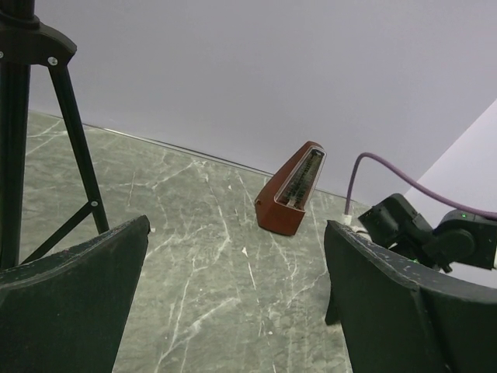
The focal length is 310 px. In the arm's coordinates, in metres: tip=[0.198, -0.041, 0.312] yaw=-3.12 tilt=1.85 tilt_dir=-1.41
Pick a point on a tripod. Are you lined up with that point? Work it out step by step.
Tripod: at (29, 43)
Spot straight below the gripper: below the picture
Gap right in the picture ≈ -0.158 m
Gap up in the picture ≈ 0.108 m
Picture right, in the arm's axes = (cos(yaw), sin(yaw)) = (cos(-3.12), sin(-3.12)) = (-1.000, -0.022)
Picture up, in the arm's axes = (-sin(yaw), cos(yaw)) = (0.022, -1.000)
Move = gap right × picture right + gap up × picture up = -0.158 × (-1.000, -0.022) + 0.108 × (0.022, -1.000) = (0.160, -0.105) m
Goal = tip + move = (0.198, -0.041) + (0.160, -0.105) = (0.358, -0.146) m
Length of the move = √(0.160² + (-0.105)²) = 0.191 m
Lined up (within 0.02 m)? 0.191 ≥ 0.02, so no
